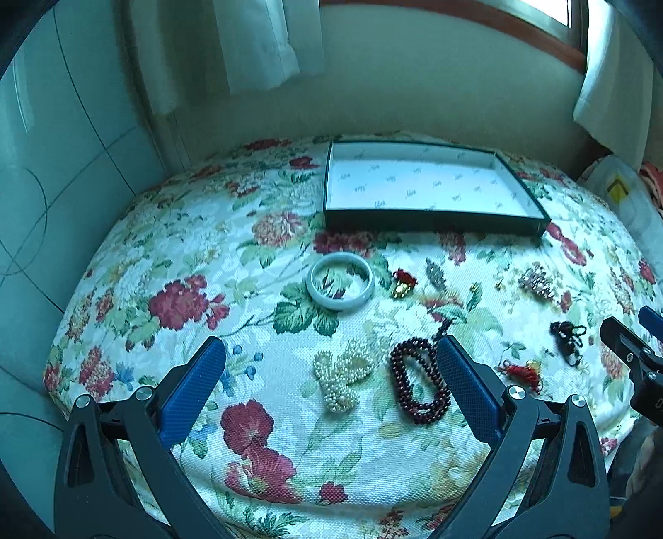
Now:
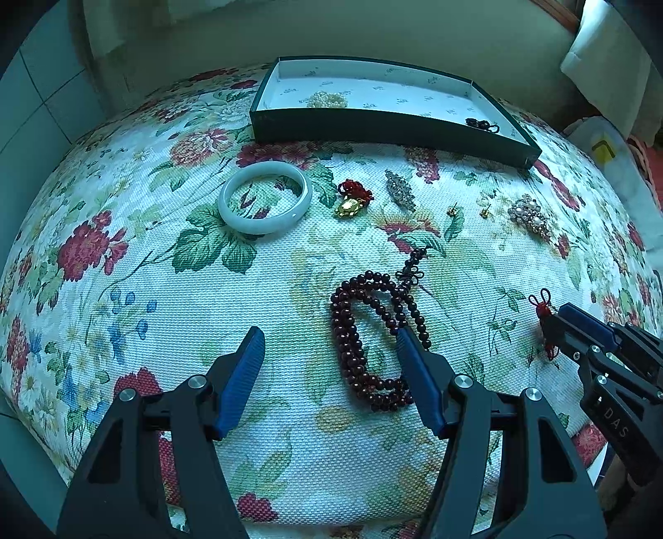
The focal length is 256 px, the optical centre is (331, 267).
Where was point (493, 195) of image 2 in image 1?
[507, 268]
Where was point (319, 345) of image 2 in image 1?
[382, 383]
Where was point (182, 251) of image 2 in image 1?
[280, 318]
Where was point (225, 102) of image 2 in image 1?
[291, 184]
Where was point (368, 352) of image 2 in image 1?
[413, 387]
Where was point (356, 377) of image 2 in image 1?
[405, 402]
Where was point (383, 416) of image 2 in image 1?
[422, 428]
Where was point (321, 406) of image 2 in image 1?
[382, 421]
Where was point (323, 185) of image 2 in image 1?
[381, 271]
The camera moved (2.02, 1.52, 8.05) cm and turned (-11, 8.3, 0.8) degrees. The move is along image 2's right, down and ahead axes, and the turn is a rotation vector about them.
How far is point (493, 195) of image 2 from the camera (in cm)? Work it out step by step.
Match in image 1: (507, 268)
Lens distortion: too large to triangulate
Depth ≈ 20.2 cm
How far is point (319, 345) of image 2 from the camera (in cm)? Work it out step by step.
Match in image 1: (382, 383)
Lens distortion: too large to triangulate
Depth ≈ 13.2 cm
